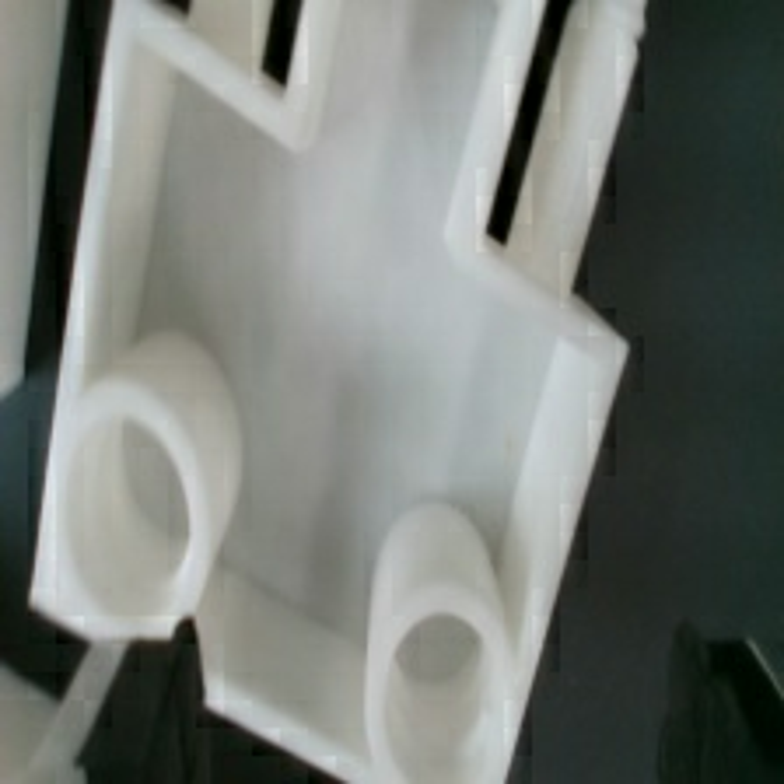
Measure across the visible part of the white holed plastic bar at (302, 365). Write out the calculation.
Actual span ≈ 10.4 cm
Endpoints: (67, 334), (608, 407)
Span in the image = √((608 − 67)² + (407 − 334)²) = 546 px
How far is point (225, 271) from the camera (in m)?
0.13
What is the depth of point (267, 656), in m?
0.13
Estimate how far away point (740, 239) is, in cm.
13.3
